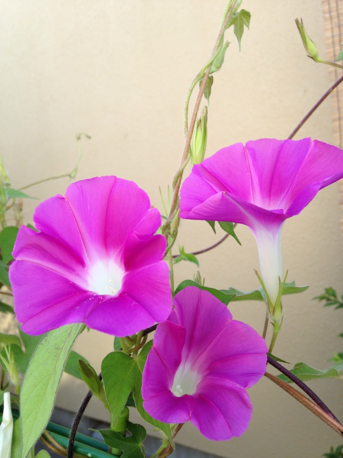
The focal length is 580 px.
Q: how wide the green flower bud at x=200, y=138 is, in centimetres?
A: Maybe 0.8 cm.
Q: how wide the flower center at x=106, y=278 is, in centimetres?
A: Maybe 2.1 cm.
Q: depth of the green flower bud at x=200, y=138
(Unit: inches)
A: 13.7 in.
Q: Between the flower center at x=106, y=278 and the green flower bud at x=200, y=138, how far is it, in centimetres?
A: Approximately 10.2 cm.
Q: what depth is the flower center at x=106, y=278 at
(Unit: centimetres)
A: The flower center at x=106, y=278 sits about 31.8 cm away.
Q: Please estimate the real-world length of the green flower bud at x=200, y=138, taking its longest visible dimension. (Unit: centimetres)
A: Maybe 3.5 cm.
